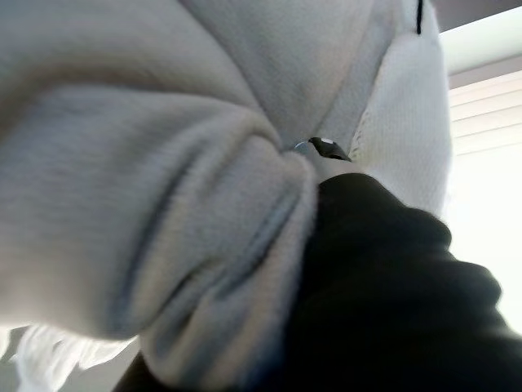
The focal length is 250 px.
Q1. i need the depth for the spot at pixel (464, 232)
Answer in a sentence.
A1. The depth is 1.31 m.

